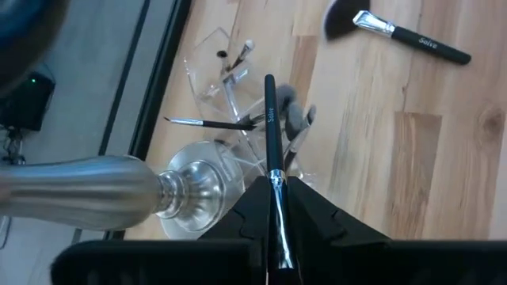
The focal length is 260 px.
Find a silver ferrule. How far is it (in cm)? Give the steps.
Pixel: (367, 20)
Endpoints: (356, 15), (391, 33)
Apparent size = sqrt((391 - 356)**2 + (33 - 15)**2) = 39 px
Physical size ~ 4.3 cm
Distance = focal length * physical size / apparent size = 260 * 4.3 / 39 = 28.7 cm
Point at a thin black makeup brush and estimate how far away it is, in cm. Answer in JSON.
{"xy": [282, 258], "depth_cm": 7.7}
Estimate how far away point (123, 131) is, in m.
1.86
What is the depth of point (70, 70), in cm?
231.9
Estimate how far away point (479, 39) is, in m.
0.23
